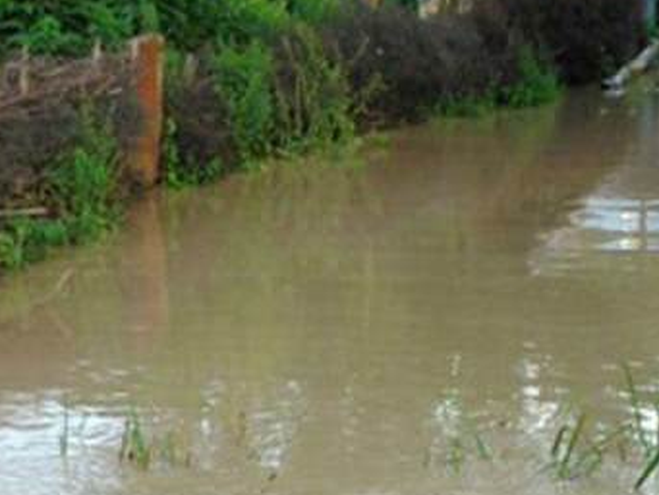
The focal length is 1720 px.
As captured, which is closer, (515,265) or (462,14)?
(515,265)

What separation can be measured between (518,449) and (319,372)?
1.78 meters

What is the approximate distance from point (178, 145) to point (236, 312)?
4486 millimetres

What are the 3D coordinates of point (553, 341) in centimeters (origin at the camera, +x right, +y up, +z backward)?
(130, -54, -1000)

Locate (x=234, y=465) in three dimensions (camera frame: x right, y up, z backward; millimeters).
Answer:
(-428, -980, -7783)

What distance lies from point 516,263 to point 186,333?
289cm

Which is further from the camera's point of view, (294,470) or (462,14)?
(462,14)

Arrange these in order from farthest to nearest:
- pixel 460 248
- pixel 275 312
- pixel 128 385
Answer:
pixel 460 248, pixel 275 312, pixel 128 385

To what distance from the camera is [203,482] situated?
24.7ft

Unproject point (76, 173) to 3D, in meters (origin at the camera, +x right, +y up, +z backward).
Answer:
(-1.90, 0.56, -12.83)

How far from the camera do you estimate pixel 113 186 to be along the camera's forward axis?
1356cm

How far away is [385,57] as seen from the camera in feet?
62.6

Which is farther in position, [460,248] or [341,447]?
[460,248]

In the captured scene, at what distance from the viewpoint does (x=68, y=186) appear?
12835 millimetres

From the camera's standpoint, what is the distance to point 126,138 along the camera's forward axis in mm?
14008

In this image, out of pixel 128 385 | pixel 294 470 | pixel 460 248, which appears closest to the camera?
pixel 294 470

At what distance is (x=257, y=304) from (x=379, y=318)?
0.91 meters

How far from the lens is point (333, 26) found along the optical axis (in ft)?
60.1

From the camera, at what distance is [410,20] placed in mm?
19700

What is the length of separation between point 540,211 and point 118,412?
21.6 feet

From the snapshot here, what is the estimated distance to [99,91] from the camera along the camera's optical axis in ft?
43.8

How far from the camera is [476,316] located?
10651 millimetres

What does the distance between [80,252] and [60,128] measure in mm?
923
